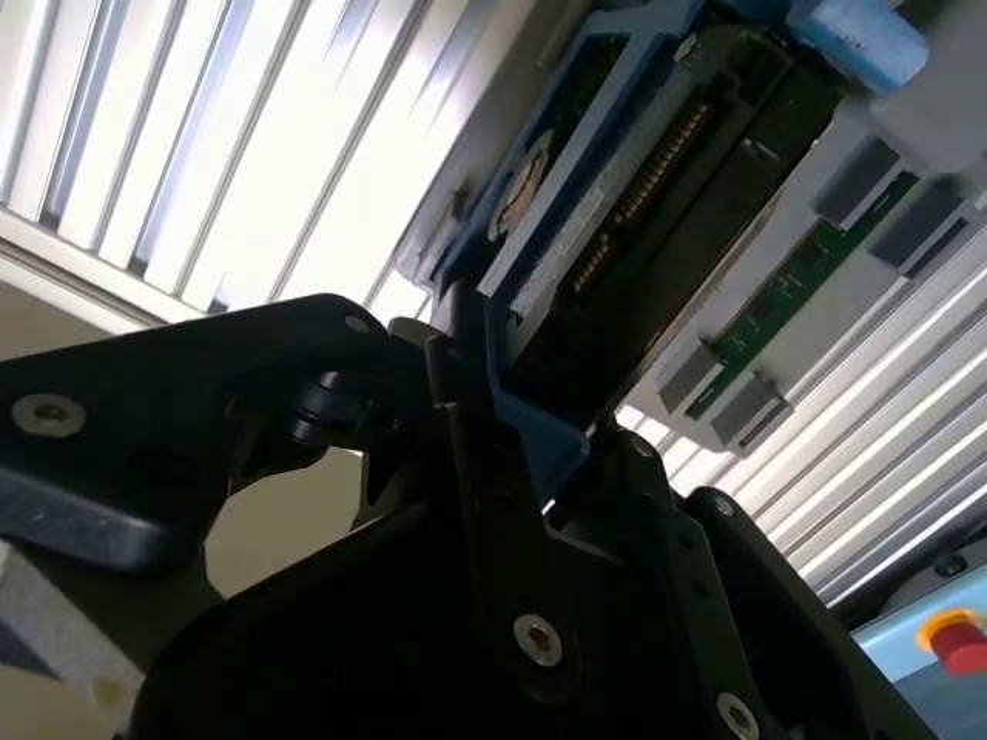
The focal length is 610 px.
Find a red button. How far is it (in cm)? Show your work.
Pixel: (958, 643)
Opposite edges: (958, 623), (958, 674)
Span in pixels = 674 - 623 = 51 px
Physical span: about 2.7 cm
Depth = focal length * physical span / span in pixels = 610 * 2.7 / 51 = 32.3 cm
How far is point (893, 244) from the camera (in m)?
0.267
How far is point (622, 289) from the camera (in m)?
0.120
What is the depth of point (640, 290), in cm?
11.9
